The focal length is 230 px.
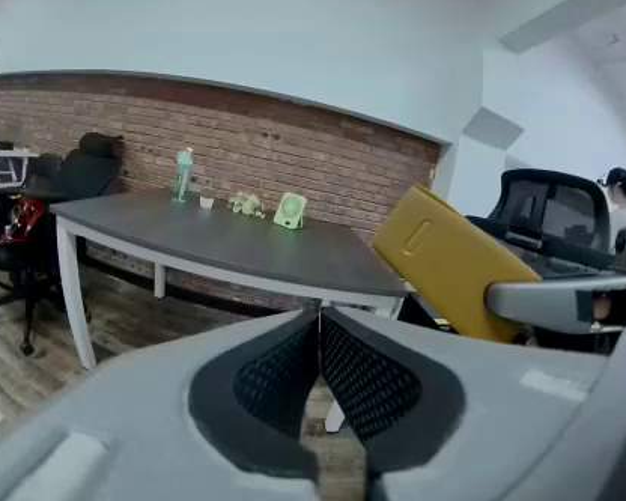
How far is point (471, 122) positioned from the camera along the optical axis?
3.383 ft

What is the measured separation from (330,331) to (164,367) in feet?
0.226

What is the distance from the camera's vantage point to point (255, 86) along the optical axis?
1017mm

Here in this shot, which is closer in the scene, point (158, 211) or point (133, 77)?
point (158, 211)

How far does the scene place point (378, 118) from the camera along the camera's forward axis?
1.111 metres

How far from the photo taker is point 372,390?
0.082 m

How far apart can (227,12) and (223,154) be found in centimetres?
88.7

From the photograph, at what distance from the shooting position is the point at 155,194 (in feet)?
3.441

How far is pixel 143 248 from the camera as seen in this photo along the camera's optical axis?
1.950 feet

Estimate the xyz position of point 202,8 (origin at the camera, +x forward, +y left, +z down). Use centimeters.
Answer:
(80.5, 71.3, -140.0)

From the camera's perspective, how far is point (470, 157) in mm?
1165

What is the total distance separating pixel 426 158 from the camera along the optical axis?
133.7 cm

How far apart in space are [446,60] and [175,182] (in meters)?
1.800

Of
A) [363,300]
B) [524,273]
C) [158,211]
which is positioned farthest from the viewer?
[158,211]

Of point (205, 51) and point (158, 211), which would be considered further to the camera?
point (205, 51)

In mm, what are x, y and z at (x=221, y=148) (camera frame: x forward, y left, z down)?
(1244, 569, -606)

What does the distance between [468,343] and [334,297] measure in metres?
0.622

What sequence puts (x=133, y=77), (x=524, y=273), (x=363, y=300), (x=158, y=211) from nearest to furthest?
(x=524, y=273) → (x=363, y=300) → (x=158, y=211) → (x=133, y=77)

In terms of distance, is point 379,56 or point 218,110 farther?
point 218,110

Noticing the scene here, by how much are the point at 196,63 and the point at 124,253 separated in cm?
138.7

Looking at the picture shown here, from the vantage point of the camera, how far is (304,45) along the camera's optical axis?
94.3 cm

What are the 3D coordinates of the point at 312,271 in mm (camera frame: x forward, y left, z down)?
(697, 3, 64)

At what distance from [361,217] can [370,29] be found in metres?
1.202
